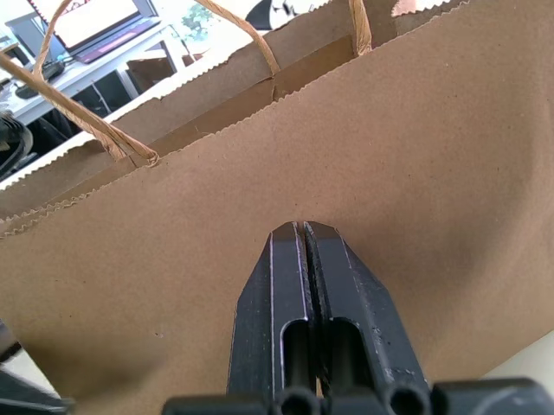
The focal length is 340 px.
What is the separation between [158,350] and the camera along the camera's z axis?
0.108m

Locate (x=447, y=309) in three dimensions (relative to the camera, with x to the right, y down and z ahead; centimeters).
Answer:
(5.8, 3.4, 11.2)

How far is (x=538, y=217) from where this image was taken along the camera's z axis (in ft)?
0.371

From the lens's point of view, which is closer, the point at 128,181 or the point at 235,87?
the point at 128,181

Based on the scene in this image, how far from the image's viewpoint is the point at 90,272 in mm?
101

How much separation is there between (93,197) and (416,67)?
0.336 ft

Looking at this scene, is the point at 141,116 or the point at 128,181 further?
the point at 141,116

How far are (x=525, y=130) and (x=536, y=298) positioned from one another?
0.067 meters

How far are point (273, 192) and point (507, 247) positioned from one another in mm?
80

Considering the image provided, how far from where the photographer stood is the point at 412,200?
0.104 meters

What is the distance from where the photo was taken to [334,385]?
0.060 metres

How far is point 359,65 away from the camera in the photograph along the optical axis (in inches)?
3.93

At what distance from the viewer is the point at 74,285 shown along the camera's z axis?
10.1 centimetres

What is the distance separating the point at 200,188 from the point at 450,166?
0.076 metres

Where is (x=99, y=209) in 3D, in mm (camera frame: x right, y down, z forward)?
(-51, 1, 99)

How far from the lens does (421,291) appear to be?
10.9 centimetres

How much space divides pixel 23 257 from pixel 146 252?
0.036 metres

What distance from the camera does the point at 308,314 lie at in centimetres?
6.4

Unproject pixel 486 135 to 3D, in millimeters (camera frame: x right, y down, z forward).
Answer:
(65, -22, 103)

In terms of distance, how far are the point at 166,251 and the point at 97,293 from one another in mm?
25
